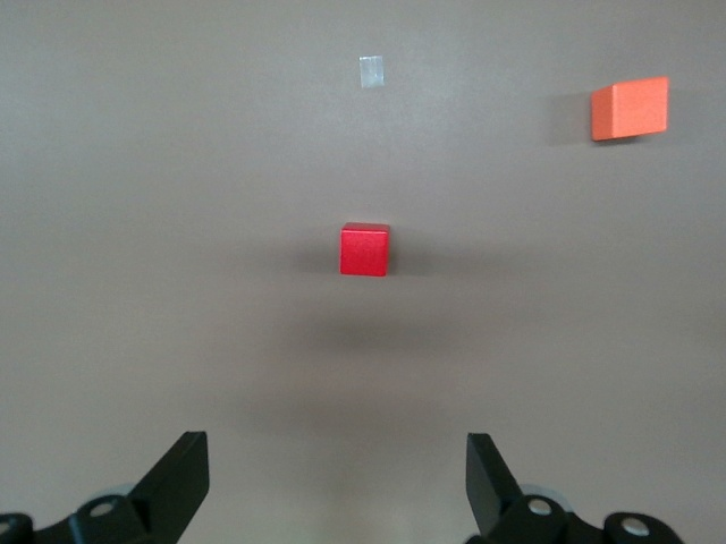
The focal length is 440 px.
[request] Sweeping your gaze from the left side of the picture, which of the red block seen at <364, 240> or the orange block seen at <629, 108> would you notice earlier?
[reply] The red block.
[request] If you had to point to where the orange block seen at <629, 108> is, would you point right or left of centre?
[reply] Right.
